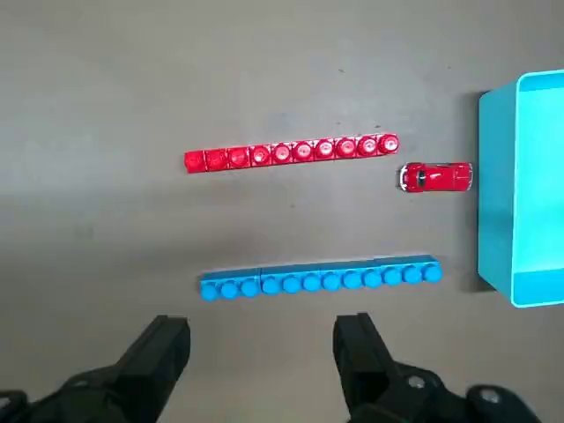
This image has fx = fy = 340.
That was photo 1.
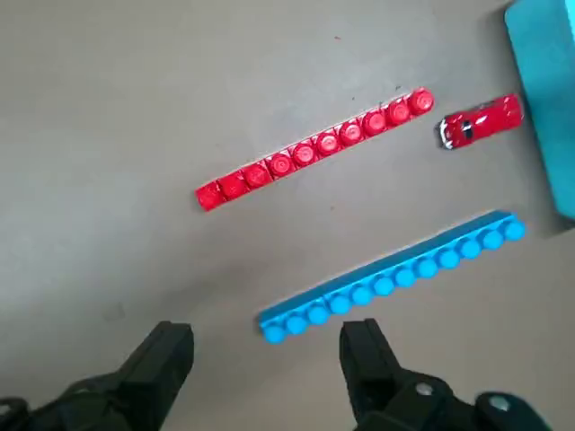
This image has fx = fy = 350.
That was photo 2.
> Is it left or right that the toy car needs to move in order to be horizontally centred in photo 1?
left
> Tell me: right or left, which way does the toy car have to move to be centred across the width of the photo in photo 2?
left
